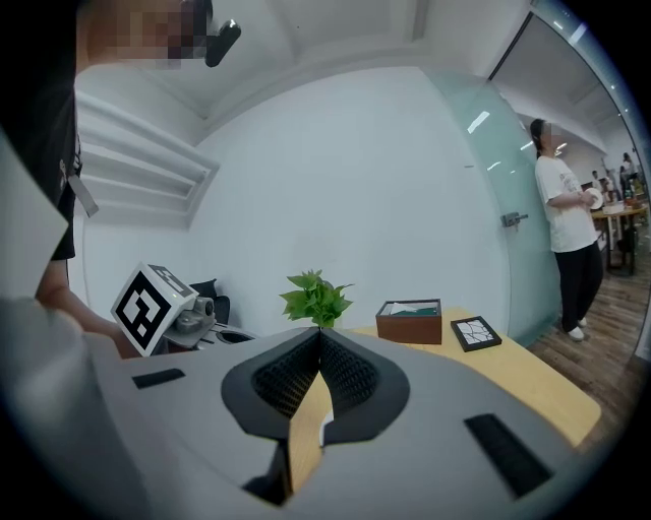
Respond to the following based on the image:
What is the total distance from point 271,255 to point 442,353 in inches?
38.75

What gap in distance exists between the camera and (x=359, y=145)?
0.83 m

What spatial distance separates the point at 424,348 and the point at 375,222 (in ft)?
2.19

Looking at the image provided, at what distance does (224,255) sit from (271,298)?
51.2cm

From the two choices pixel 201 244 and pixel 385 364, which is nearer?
pixel 385 364

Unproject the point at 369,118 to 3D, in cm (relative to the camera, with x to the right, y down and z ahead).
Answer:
(30.7, -93.1, 80.8)

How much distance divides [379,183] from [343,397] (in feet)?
3.16

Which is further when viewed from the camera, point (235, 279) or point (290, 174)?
point (235, 279)

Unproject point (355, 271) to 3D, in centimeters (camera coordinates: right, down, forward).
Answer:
(18.2, 9.1, 87.7)

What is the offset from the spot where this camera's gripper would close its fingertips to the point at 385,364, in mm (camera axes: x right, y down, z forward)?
(36, -2, -45)

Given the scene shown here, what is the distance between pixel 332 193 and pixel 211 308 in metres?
0.87

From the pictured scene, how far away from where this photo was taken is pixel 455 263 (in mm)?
750

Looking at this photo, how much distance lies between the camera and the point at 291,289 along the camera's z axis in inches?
37.88

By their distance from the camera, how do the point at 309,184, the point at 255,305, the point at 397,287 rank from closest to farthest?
the point at 397,287, the point at 309,184, the point at 255,305

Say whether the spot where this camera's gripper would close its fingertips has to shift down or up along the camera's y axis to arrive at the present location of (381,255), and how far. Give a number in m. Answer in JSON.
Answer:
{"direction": "up", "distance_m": 0.056}

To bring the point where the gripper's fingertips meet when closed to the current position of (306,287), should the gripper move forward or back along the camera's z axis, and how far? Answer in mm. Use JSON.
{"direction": "forward", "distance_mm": 360}

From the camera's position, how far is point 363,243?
0.86 m

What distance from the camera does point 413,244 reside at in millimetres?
803

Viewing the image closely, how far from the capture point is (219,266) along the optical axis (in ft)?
3.57

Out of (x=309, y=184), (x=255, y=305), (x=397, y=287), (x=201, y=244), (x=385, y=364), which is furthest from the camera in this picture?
(x=201, y=244)

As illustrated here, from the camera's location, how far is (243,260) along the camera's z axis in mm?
1031

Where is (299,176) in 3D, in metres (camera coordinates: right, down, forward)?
(-0.159, -0.515, 0.918)

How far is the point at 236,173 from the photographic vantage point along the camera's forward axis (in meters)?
1.03

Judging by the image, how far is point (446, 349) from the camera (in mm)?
320

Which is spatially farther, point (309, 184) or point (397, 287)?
point (309, 184)

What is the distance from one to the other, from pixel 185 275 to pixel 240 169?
3.437ft

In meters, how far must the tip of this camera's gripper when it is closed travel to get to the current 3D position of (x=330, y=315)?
0.41
